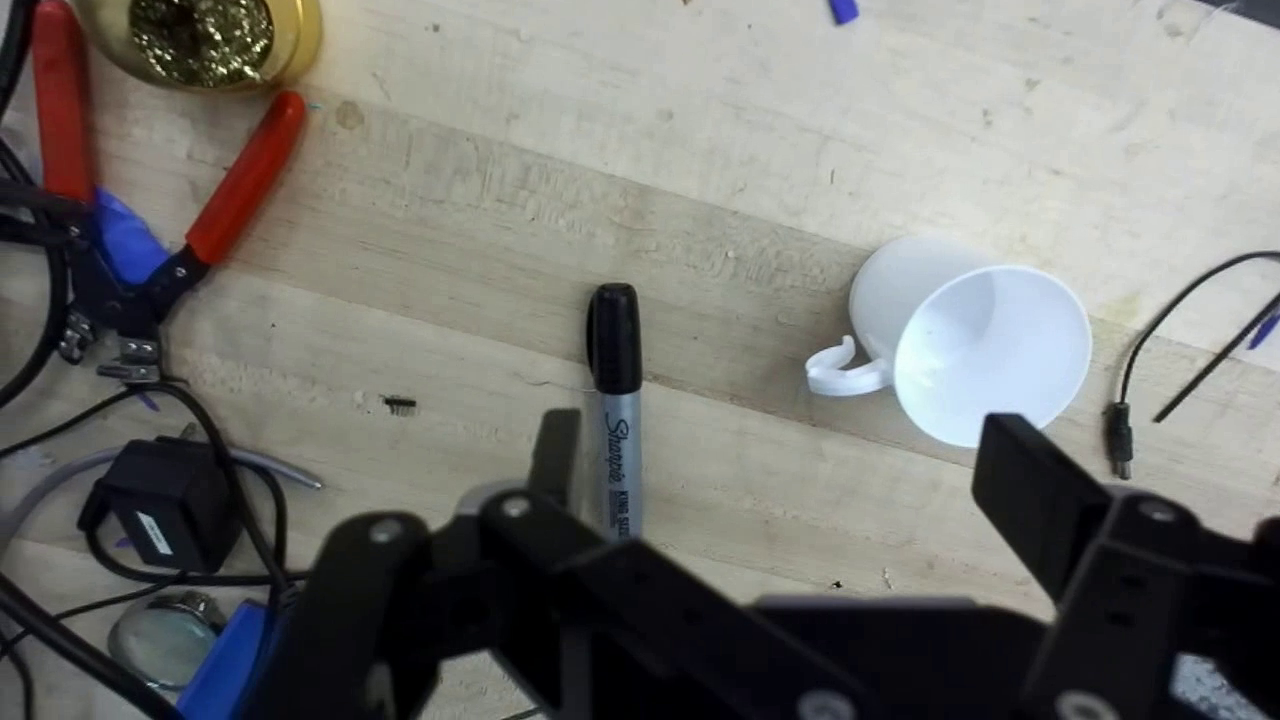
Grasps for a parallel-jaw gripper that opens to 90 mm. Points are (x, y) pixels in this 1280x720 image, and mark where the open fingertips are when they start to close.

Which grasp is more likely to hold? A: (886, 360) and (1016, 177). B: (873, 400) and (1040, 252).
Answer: B

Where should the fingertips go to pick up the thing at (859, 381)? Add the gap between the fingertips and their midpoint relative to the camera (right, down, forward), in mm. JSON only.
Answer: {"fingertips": [[895, 413], [1015, 239]], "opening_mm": 84, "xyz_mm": [127, -13, 302]}

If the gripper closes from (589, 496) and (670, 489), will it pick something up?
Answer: No

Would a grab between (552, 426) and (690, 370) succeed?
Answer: Yes

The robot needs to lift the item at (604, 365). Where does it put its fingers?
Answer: [[577, 402], [663, 398]]

